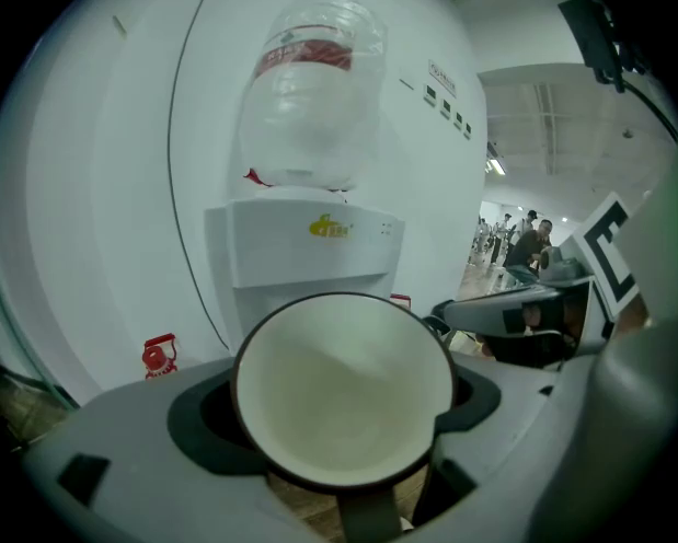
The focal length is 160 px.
Q: Range to point column 283, row 138?
A: 19.2 cm
B: 9.1 cm
A: A: 19.2 cm
Q: Who's closer to the camera, point column 437, row 305 or point column 249, row 266?
A: point column 249, row 266
B: point column 437, row 305
A: A: point column 249, row 266
Q: Give me the direct distance from point column 321, row 269 to point column 437, row 305.
A: 263.4 cm
B: 120.5 cm
C: 1259.1 cm
D: 575.9 cm
A: B: 120.5 cm
Q: Estimate depth: point column 321, row 269.
A: 10.8 cm
B: 21.9 cm
C: 15.4 cm
A: B: 21.9 cm
Q: Depth-wise, point column 208, row 208 or point column 363, row 227: which comes first?
A: point column 363, row 227
B: point column 208, row 208
A: B: point column 208, row 208
Q: Report the depth value at point column 325, row 284.
A: 24.9 cm
B: 13.2 cm
A: A: 24.9 cm
